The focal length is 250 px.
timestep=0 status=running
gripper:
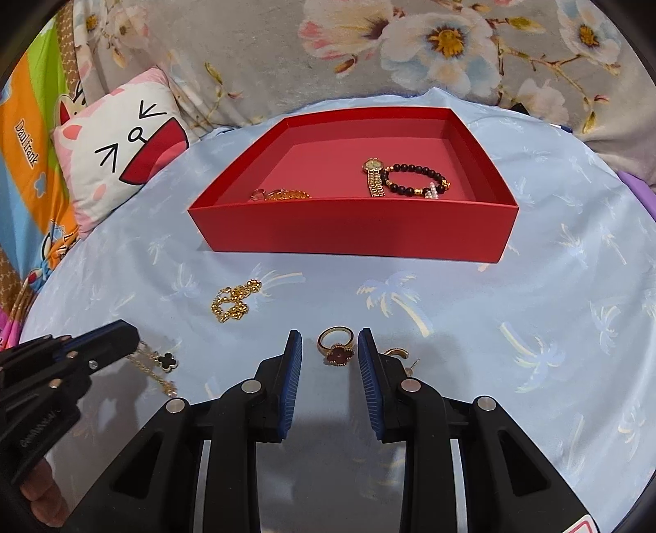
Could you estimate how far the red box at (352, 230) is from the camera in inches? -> 6.4 inches.
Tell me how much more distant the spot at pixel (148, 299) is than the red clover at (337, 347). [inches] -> Depth difference is 2.2 inches.
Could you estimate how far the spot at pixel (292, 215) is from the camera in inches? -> It's roughly 6.4 inches from the lens.
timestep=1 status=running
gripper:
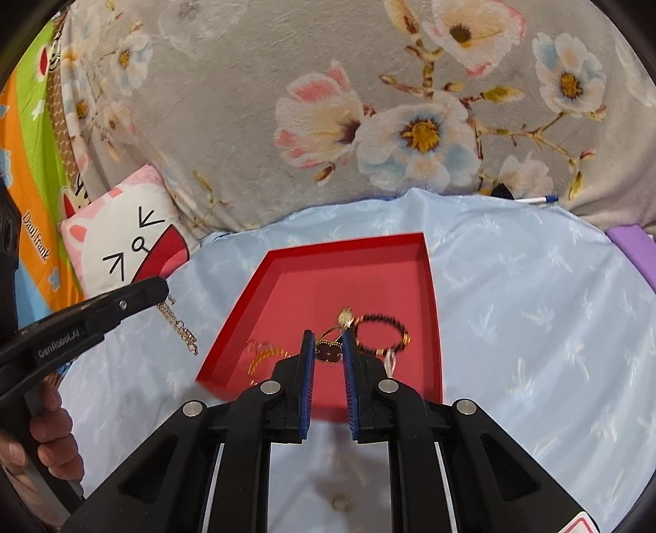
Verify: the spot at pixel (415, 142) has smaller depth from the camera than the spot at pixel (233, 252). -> yes
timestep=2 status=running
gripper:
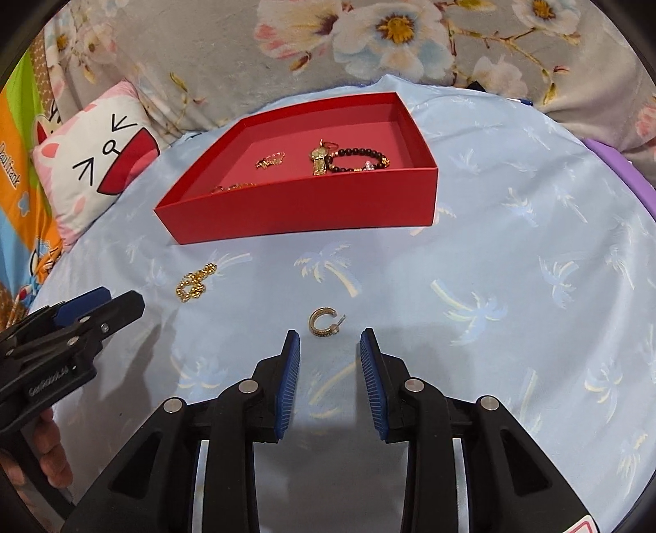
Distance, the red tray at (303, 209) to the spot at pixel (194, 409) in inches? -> Straight line: 5.8 inches.
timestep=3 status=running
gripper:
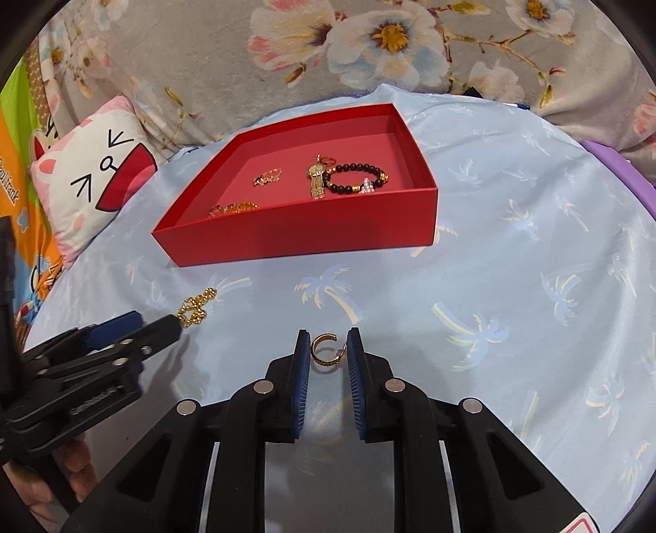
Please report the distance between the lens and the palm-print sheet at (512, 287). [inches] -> 5.4 inches.
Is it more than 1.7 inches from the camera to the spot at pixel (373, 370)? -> yes
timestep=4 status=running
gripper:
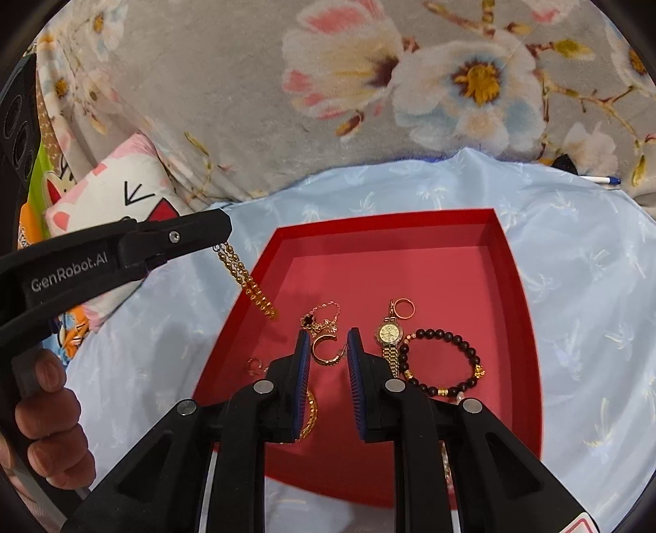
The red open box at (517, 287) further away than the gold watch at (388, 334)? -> no
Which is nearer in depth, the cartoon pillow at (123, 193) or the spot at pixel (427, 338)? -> The spot at pixel (427, 338), by the look of it.
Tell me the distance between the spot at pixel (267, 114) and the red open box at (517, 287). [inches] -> About 15.4 inches, straight-line.
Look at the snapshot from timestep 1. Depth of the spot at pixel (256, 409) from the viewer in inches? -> Somewhere near 2.7 inches.
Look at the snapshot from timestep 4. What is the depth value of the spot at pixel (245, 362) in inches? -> The spot at pixel (245, 362) sits about 8.9 inches away.
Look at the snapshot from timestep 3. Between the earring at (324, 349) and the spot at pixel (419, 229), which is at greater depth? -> It's the spot at pixel (419, 229).
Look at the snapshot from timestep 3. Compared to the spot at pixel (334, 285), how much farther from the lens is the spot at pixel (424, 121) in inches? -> About 5.1 inches.
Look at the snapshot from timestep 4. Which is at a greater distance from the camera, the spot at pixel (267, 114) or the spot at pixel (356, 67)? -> The spot at pixel (267, 114) lies farther out.
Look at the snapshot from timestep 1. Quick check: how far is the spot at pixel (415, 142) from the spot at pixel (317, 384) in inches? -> Straight line: 15.4 inches.
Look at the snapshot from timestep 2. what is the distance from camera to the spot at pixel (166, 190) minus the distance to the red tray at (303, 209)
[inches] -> 6.2 inches more distance.
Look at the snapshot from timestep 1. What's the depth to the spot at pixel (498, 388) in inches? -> 7.2 inches, roughly.
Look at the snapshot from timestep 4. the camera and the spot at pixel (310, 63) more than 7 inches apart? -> yes
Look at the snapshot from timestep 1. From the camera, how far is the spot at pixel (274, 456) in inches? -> The spot at pixel (274, 456) sits about 7.6 inches away.
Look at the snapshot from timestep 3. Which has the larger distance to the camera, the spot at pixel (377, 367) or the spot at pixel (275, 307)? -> Probably the spot at pixel (275, 307).
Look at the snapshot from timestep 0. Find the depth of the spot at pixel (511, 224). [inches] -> I'd estimate 5.0 inches.
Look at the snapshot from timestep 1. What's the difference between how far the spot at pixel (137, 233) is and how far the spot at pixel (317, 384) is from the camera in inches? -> 8.7 inches.
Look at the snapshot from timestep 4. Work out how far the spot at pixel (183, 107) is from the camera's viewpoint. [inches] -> That's 12.5 inches.
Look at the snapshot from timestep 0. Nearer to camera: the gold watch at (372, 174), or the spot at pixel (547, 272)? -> The spot at pixel (547, 272) is closer to the camera.
